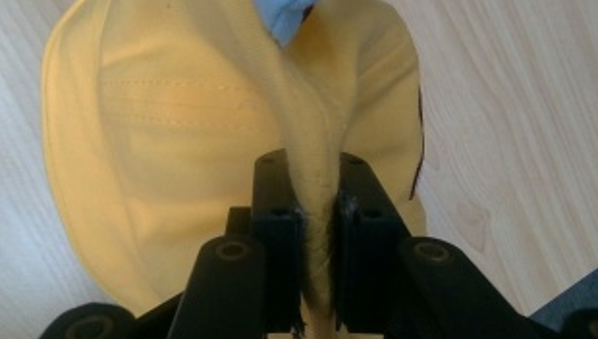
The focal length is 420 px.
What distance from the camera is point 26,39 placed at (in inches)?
8.50

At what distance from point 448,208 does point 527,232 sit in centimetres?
6.7

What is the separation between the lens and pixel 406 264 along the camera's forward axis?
0.07 metres

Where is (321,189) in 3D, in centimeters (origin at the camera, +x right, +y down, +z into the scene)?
(0.5, 0.4, 9.0)

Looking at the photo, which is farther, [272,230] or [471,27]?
[471,27]

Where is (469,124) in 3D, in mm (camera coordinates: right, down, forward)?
(116, -31, 296)

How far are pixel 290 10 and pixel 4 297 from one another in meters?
0.23

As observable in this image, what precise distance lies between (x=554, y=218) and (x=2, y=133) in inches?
14.41

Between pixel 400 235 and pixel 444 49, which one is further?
pixel 444 49

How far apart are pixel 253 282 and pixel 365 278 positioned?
0.085 ft

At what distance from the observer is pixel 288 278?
81mm

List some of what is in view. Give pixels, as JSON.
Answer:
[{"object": "yellow hat", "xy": [176, 118]}]

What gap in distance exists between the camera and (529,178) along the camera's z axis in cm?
31.1

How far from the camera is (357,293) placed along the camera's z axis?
82 millimetres

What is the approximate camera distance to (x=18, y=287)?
0.22 m

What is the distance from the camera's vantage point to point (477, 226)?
30.1cm

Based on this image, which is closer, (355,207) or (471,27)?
(355,207)

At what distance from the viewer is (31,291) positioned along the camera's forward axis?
0.22 meters
